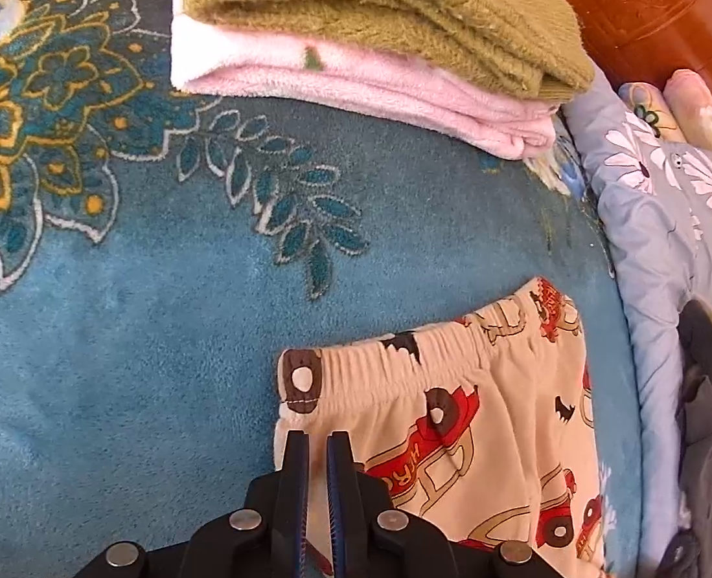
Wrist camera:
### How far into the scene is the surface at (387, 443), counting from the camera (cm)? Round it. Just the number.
15

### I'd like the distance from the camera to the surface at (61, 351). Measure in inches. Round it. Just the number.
4

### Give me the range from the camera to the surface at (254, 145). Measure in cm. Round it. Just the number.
17

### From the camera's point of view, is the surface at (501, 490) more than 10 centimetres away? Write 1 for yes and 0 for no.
1

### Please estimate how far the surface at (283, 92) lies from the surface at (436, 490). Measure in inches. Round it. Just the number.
8

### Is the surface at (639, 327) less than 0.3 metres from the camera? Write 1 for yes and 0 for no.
0

